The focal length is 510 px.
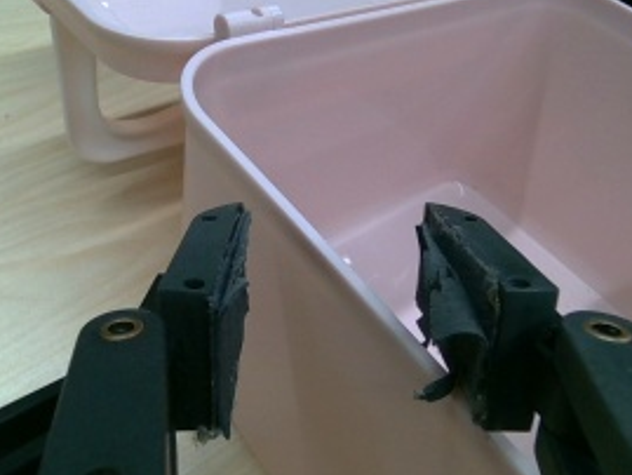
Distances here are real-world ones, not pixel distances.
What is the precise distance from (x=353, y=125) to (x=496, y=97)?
3.93 inches

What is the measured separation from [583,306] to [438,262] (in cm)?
21.8

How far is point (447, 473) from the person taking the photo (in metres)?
0.09

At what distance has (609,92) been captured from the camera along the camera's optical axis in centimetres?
24.7

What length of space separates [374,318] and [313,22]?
0.417ft

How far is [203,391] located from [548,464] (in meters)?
0.05

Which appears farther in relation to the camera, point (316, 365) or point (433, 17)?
point (433, 17)

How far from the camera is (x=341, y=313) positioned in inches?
3.74

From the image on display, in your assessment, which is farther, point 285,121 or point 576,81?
point 576,81

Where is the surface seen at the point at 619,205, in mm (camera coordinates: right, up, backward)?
(153, 16, -264)

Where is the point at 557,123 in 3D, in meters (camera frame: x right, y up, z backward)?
(0.127, 0.060, -0.272)

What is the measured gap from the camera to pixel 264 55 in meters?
0.17

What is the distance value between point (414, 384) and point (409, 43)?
0.539ft

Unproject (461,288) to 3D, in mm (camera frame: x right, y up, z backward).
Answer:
(24, -8, -88)

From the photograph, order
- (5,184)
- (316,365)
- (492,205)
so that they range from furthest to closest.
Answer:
(492,205)
(5,184)
(316,365)

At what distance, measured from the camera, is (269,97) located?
0.596ft

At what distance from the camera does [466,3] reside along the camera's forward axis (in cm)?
21.7

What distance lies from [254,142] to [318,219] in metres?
0.07

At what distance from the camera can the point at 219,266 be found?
80 mm

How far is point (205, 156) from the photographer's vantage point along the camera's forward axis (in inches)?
4.91

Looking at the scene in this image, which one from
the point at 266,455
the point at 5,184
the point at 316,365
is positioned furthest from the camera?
the point at 5,184

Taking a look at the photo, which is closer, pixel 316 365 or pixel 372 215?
pixel 316 365

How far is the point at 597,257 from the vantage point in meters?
0.28
